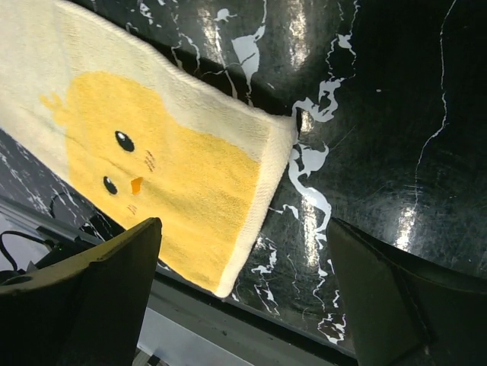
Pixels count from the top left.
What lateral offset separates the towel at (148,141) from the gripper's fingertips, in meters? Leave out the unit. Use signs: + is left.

0.070

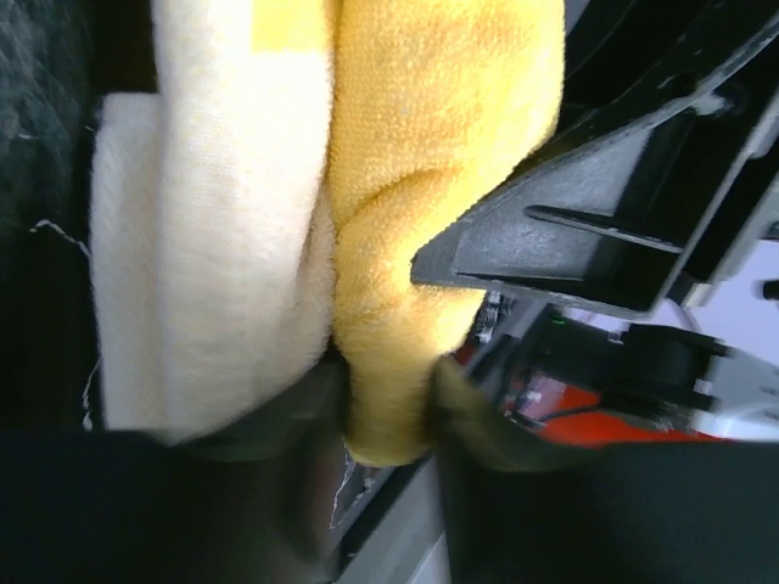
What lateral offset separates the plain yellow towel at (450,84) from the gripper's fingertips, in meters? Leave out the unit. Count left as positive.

-0.015

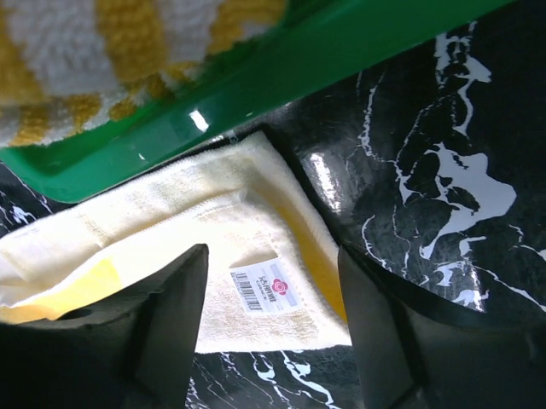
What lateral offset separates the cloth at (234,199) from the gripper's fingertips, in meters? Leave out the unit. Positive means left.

0.018

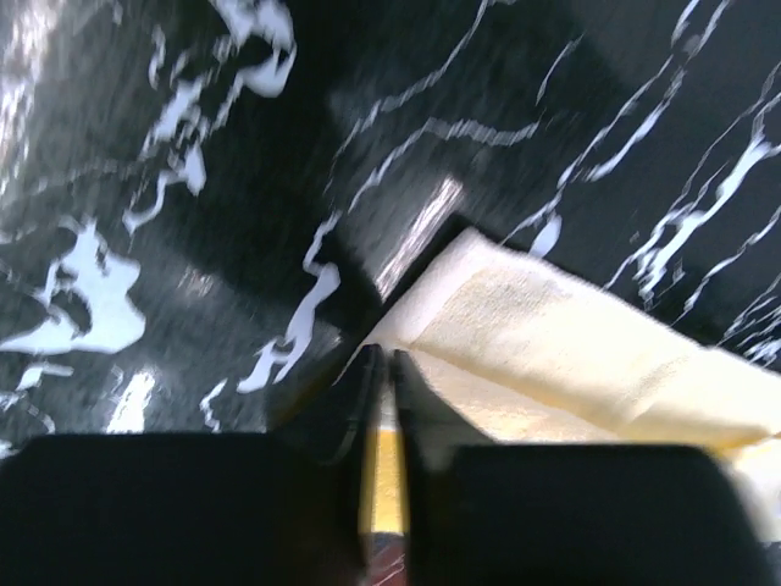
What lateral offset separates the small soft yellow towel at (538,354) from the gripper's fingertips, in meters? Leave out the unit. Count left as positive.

-0.059

